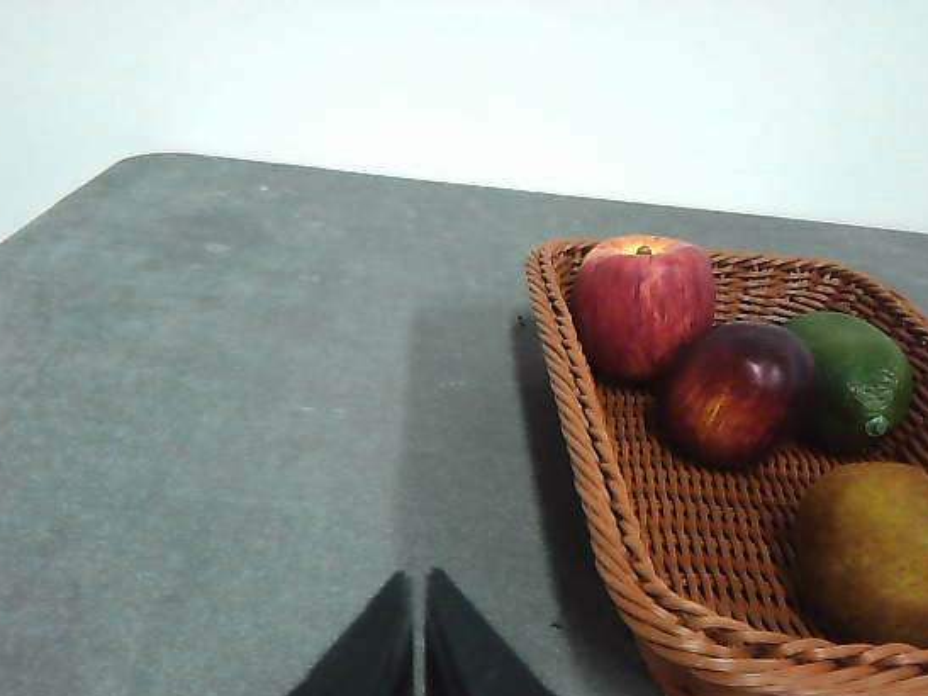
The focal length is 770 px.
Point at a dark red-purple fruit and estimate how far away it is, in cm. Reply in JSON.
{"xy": [738, 392], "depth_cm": 31.7}
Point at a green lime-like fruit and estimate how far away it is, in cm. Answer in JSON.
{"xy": [850, 372], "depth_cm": 33.9}
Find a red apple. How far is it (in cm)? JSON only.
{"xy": [645, 301], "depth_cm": 36.2}
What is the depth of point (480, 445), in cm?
36.1
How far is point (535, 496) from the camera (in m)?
0.333
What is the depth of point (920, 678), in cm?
19.1
